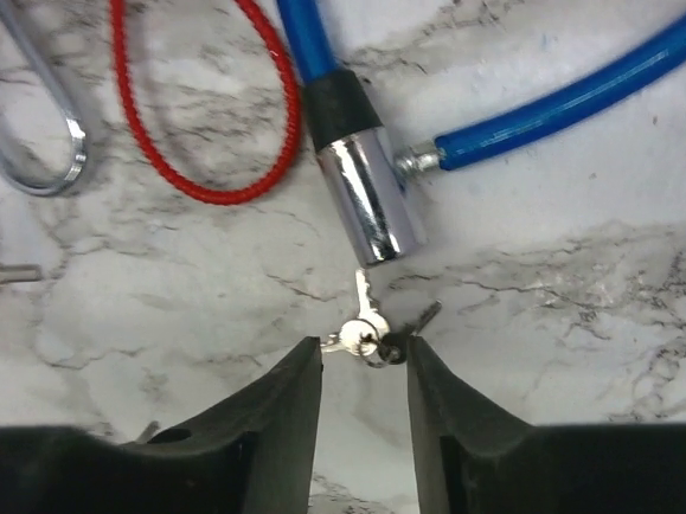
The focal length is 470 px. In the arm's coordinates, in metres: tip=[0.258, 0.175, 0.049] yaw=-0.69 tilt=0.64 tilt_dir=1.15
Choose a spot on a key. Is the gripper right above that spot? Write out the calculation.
Key: at (393, 348)
Going straight down, the gripper lands at: (383, 316)
Gap right in the image ≈ 0.004 m
Gap up in the image ≈ -0.014 m
Image right, in the arm's axes = (cos(yaw), sin(yaw)) = (cos(-0.69), sin(-0.69)) = (0.771, -0.637)
Image up, in the arm's axes = (-sin(yaw), cos(yaw)) = (0.637, 0.771)
Move = gap right × image right + gap up × image up = 0.004 × (0.771, -0.637) + (-0.014) × (0.637, 0.771) = (-0.006, -0.013) m
Goal = tip + move = (0.258, 0.175) + (-0.006, -0.013) = (0.252, 0.162) m
Distance to move = √((-0.006)² + (-0.013)²) = 0.014 m
Lined up (within 0.02 m)? 0.014 < 0.02, so yes
